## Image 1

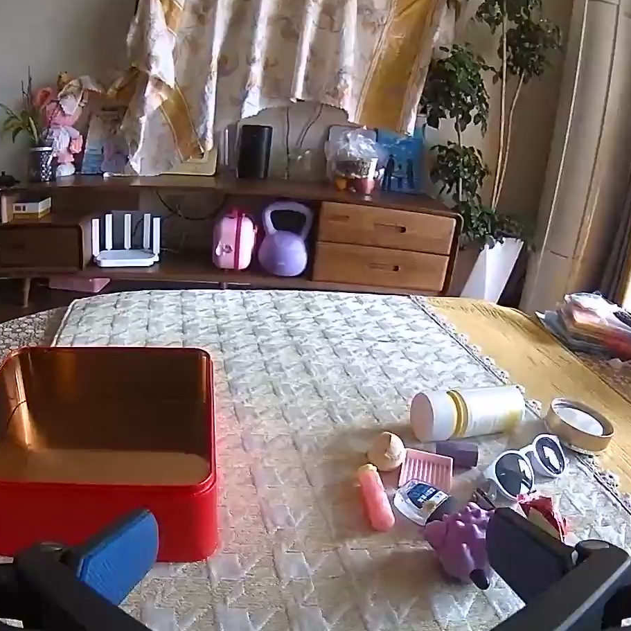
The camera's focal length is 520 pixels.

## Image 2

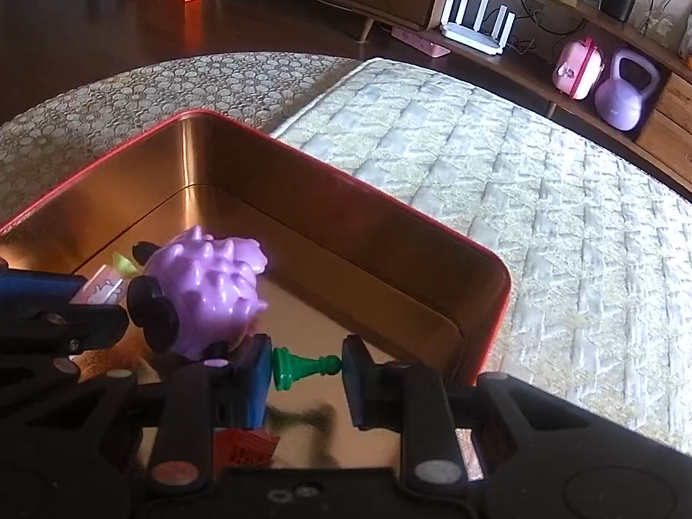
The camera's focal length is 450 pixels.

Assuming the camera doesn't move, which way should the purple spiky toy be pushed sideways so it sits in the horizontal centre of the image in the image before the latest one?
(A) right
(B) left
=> (B) left
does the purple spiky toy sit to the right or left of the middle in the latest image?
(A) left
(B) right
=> (A) left
